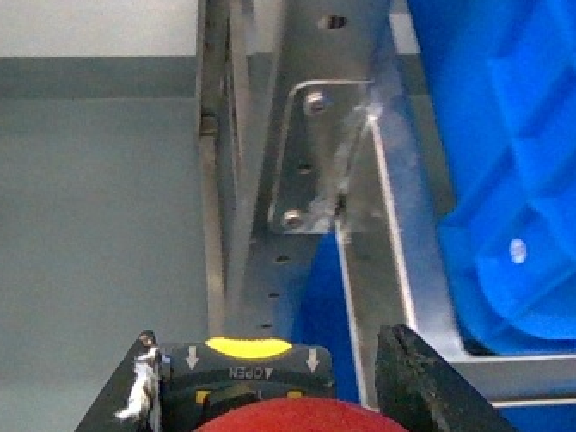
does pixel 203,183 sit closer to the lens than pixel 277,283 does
no
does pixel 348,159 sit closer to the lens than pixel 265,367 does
no
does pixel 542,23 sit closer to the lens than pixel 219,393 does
no
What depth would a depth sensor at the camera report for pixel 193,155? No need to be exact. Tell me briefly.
Roughly 132 centimeters.
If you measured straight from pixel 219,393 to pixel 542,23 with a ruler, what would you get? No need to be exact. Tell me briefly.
Looks like 22 centimeters.
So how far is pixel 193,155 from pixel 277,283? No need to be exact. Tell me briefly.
It's about 86 centimeters.
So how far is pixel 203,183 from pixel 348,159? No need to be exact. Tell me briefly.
It's about 83 centimeters.
